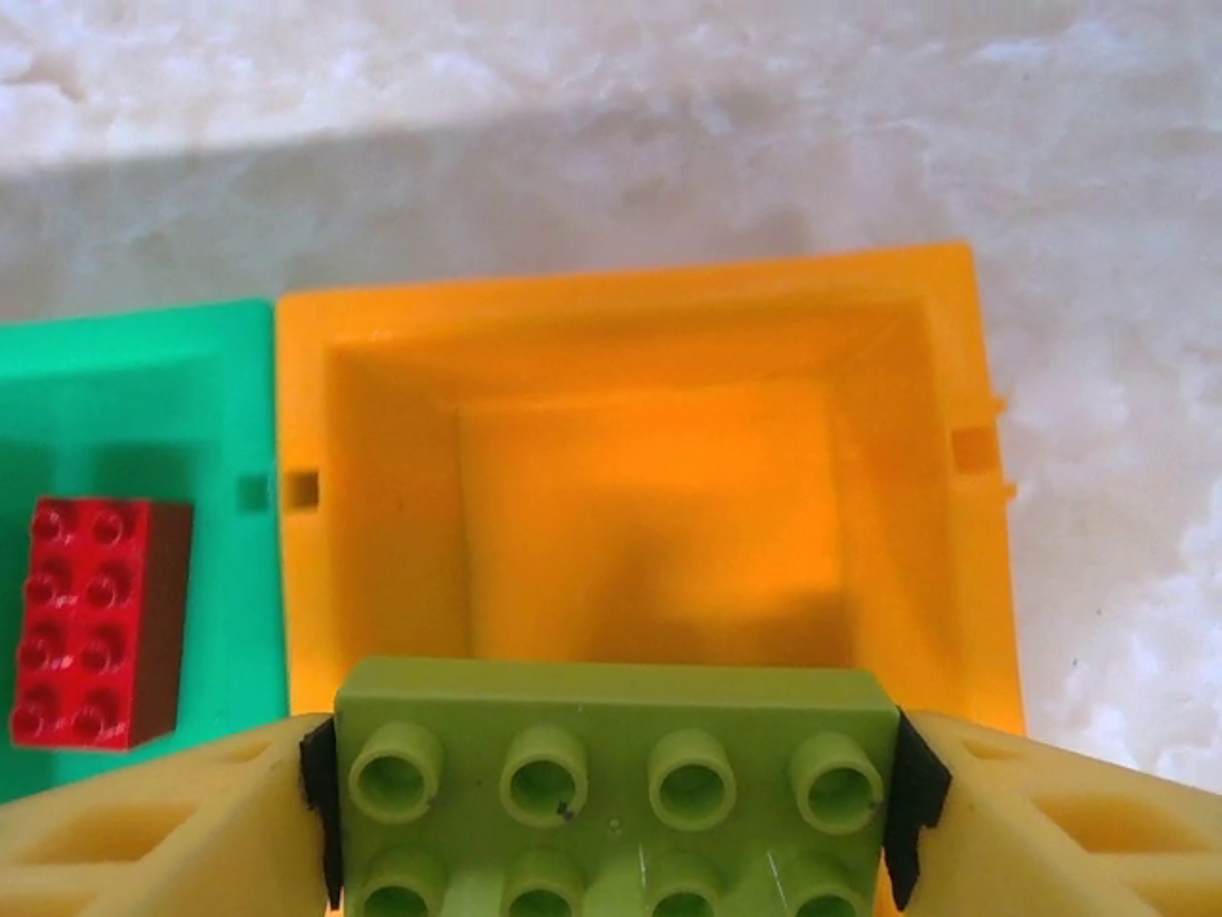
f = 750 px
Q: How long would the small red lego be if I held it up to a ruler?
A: Best guess, 6.1 cm.
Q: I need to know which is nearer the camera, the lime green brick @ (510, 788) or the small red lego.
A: The lime green brick, I think.
